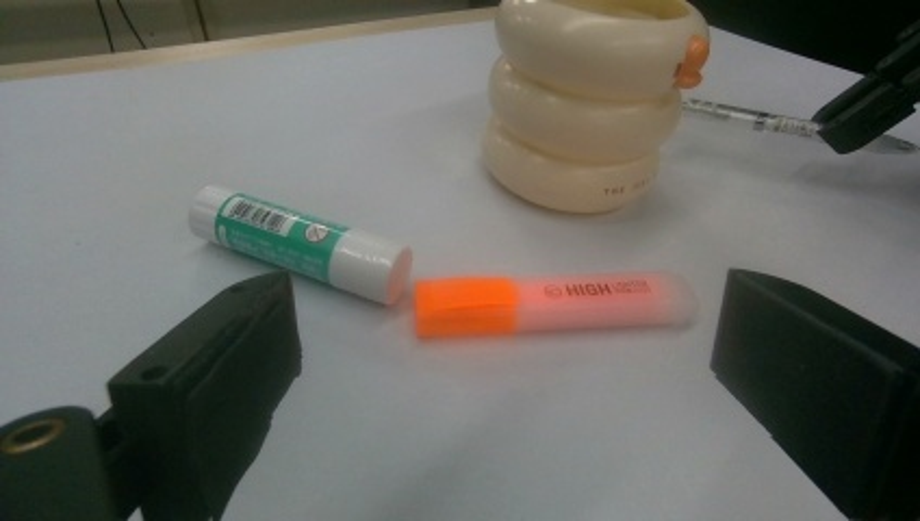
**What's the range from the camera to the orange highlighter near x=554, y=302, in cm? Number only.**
18.7

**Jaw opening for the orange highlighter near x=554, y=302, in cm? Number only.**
2.1

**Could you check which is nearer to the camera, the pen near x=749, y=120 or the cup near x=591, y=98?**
cup

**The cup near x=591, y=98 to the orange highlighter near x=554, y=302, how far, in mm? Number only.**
95

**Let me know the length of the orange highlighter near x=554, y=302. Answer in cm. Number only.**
11.5

